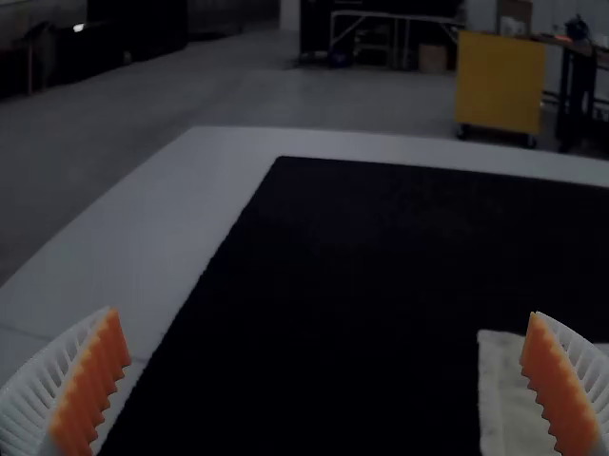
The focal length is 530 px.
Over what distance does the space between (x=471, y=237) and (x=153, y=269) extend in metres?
0.380

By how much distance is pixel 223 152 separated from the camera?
3.010 ft

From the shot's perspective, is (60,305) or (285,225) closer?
(60,305)

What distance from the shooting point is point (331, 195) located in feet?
2.443

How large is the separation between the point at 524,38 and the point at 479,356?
11.849 ft

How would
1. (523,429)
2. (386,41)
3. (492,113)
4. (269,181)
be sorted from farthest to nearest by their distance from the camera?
(386,41), (492,113), (269,181), (523,429)

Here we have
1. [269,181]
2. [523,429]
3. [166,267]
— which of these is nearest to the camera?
[523,429]

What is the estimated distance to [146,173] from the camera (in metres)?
0.818

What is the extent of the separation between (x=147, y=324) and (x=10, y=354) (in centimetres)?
14.7

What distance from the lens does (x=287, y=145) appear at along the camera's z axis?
961 millimetres

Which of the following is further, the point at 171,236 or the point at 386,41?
the point at 386,41

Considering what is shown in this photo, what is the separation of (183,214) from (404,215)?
0.963 feet

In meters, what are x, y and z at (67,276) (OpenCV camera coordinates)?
(-0.293, 0.044, 0.521)

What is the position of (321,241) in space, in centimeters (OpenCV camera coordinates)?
(-0.8, 0.5, 61.5)

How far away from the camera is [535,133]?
138.42 inches

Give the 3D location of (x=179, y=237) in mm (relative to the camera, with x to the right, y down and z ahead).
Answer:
(-179, 1, 613)

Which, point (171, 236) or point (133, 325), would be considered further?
point (171, 236)

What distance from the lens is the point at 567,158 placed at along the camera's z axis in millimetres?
992

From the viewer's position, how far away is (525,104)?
3.455 meters

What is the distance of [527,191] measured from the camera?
31.32 inches

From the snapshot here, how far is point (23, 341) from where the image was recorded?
16.08 inches

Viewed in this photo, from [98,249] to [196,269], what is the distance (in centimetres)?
14.0

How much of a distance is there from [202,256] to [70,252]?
173 mm
